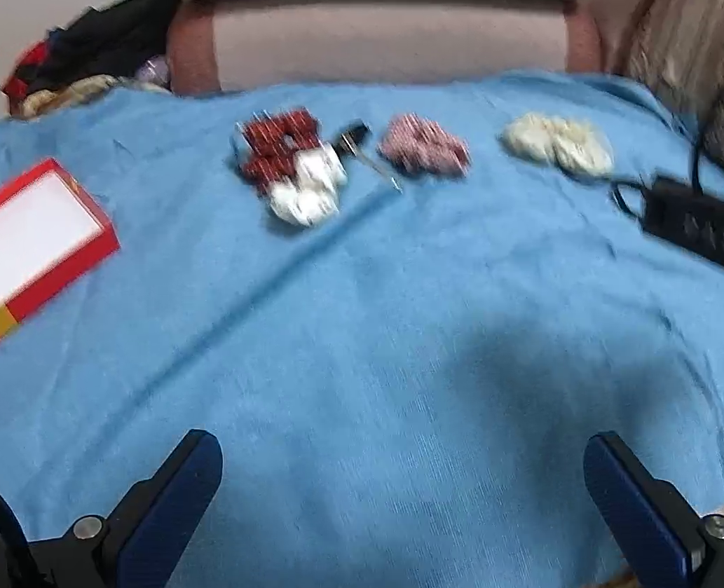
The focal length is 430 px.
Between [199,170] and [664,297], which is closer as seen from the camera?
[664,297]

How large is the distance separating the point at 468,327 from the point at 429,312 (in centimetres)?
2.9

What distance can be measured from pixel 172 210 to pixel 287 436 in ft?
0.887

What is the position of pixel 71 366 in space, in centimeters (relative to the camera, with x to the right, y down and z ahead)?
(-21.6, 5.0, 26.3)

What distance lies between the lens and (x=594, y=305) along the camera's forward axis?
0.959 ft

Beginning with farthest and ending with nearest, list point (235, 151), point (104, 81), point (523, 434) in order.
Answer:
1. point (104, 81)
2. point (235, 151)
3. point (523, 434)

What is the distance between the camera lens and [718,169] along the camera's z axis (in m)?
0.474

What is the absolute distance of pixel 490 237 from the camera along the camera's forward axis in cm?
35.4

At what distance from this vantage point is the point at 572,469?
0.682 ft

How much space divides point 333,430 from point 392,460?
3.7 cm

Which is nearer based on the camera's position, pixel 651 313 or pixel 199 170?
pixel 651 313

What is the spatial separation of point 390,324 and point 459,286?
2.50 inches

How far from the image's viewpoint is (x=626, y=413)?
226mm

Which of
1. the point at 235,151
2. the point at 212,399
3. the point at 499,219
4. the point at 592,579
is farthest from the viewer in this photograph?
the point at 235,151

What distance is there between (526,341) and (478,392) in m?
0.054

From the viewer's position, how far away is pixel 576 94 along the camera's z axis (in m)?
0.601

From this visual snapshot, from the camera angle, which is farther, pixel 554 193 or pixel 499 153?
pixel 499 153

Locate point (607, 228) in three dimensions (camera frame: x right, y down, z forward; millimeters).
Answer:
(232, -65, 361)

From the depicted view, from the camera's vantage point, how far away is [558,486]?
0.202 meters

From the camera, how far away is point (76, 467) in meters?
0.207

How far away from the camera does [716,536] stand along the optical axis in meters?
0.050

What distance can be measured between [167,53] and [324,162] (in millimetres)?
561

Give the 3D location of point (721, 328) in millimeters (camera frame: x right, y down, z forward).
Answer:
(295, 25, 264)
